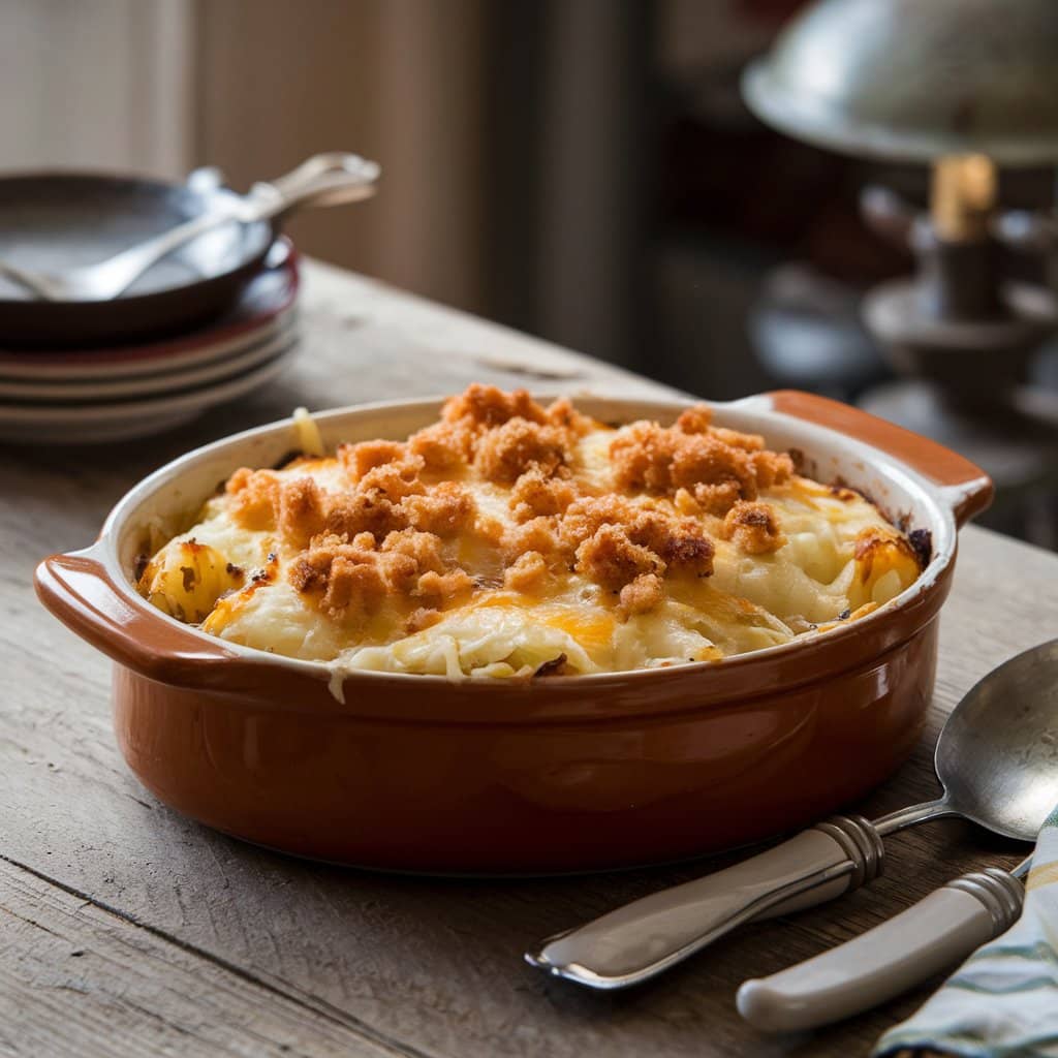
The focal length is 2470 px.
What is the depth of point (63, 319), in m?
1.014
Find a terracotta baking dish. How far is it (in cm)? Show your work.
Pixel: (526, 733)
Edge pixels: (119, 717), (933, 665)
Size in the image = sqrt((933 - 119)**2 + (717 - 665)**2) = 816 px
Actual size ~ 23.8 cm
Depth = focal length * actual size / size in the image = 2470 * 23.8 / 816 = 72.0 cm
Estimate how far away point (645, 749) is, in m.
0.704
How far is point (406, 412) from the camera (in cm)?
88.9
